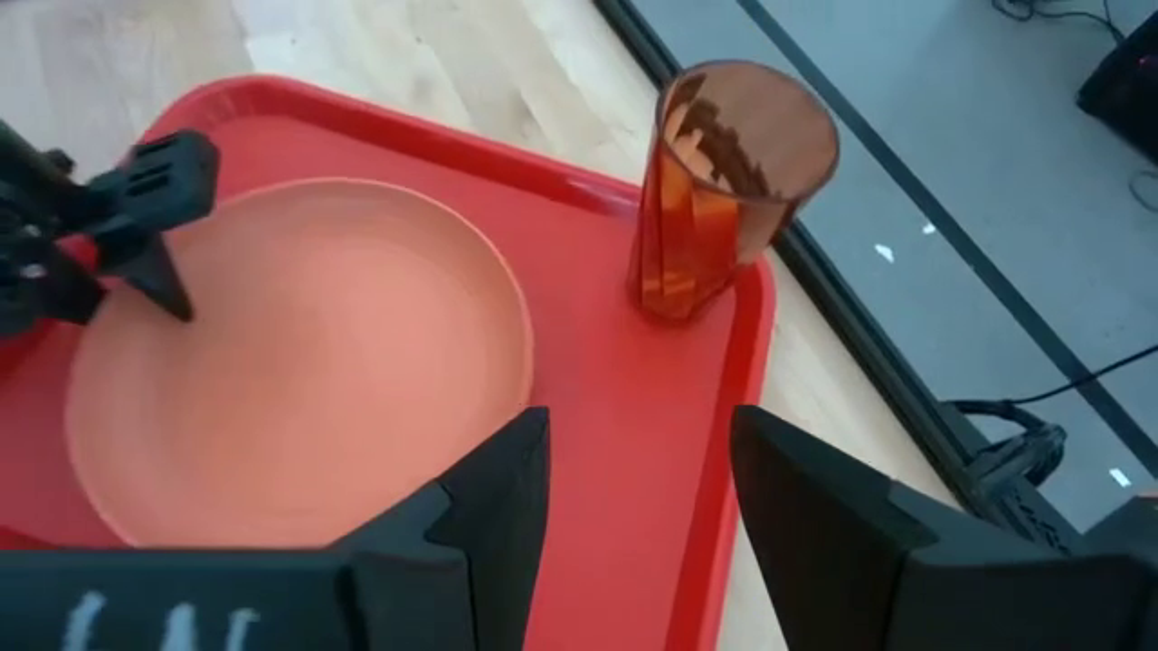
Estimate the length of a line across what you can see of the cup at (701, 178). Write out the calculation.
Actual size ≈ 7.8 cm
Opposite edges: (653, 134), (769, 240)
Size in pixels = √((769 - 653)² + (240 - 134)²) = 157 px
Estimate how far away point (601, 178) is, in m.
0.43
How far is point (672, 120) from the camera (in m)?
0.30
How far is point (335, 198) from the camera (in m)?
0.38
